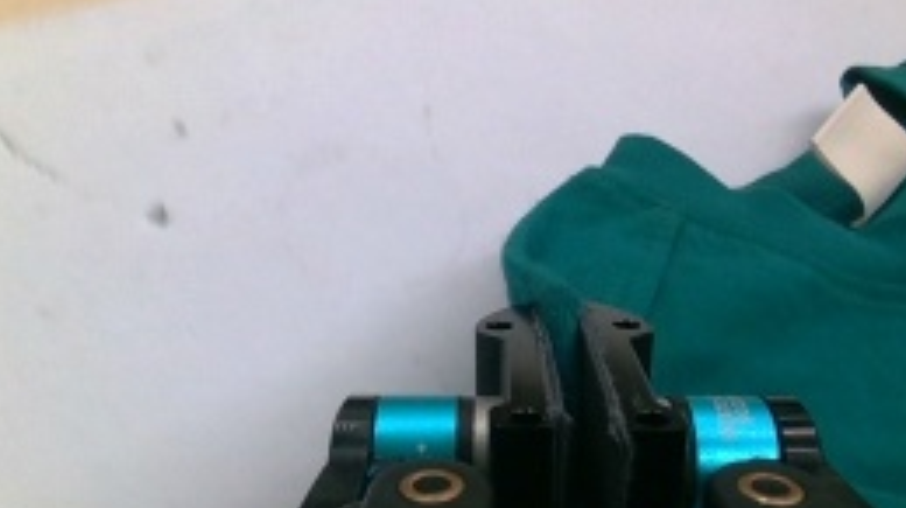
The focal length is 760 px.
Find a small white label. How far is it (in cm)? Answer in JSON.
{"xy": [869, 148], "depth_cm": 22.1}
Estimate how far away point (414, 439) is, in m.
0.091
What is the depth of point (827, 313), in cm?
19.3
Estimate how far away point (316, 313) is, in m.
0.183
